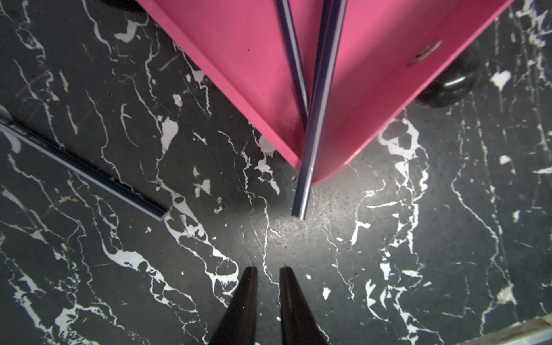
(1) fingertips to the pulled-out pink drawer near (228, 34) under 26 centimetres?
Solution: yes
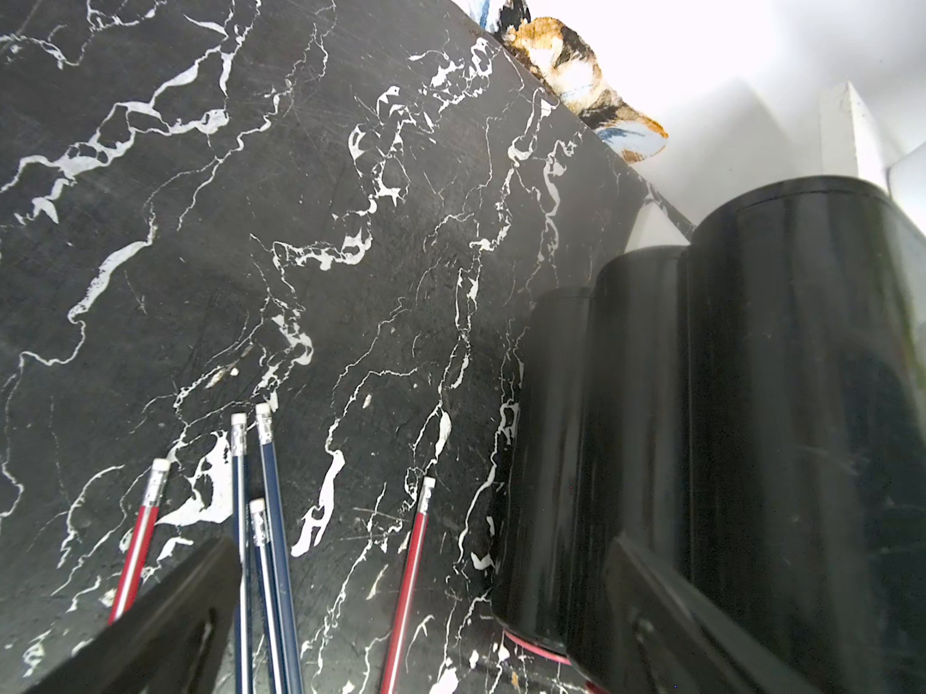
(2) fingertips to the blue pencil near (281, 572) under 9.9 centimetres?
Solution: no
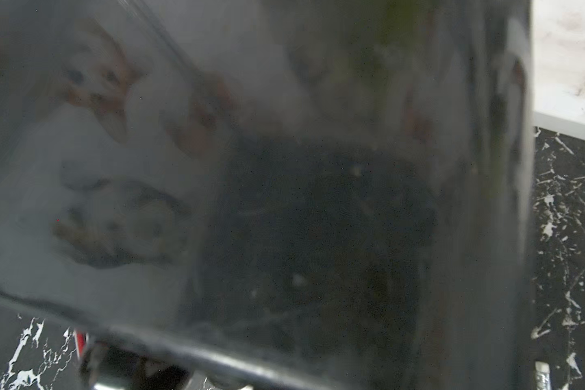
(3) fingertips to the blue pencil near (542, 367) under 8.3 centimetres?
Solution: no
